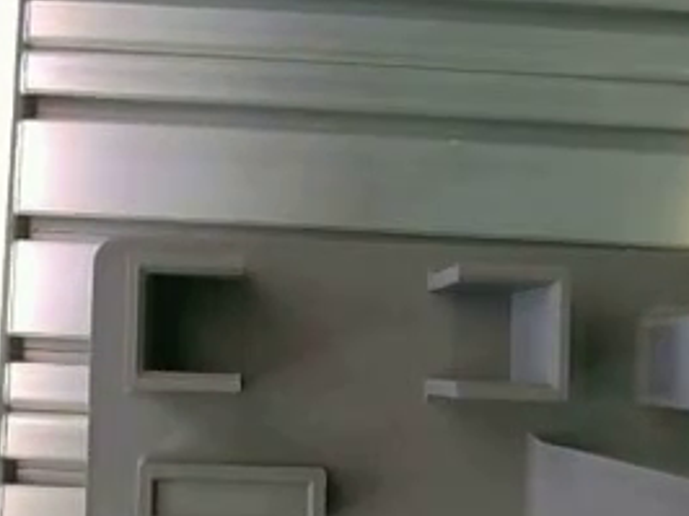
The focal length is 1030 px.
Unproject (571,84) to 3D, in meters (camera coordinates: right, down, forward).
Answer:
(0.073, -0.056, 0.353)

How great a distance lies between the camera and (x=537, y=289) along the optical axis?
1.021 feet

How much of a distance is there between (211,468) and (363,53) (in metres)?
0.14

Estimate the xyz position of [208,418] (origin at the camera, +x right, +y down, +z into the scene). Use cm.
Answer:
(-4.3, 5.1, 32.2)

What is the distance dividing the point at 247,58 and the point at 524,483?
164 millimetres

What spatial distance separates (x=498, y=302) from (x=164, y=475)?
0.12 m

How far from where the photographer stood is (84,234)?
330 mm

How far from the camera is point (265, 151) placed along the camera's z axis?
33.7 centimetres

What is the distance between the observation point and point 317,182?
0.34m

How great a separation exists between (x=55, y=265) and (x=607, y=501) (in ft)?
0.59

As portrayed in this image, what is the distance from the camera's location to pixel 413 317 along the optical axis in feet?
1.09

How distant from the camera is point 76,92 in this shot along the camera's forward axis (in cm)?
33.2

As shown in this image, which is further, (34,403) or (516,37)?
(516,37)

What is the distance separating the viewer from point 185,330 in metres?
0.32

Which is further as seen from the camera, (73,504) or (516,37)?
(516,37)

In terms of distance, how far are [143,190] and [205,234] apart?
2.5 centimetres

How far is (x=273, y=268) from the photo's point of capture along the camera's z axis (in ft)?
1.08

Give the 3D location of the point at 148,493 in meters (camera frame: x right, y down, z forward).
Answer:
(-0.060, 0.072, 0.306)

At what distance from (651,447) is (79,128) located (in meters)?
0.21

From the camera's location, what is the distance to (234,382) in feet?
0.94
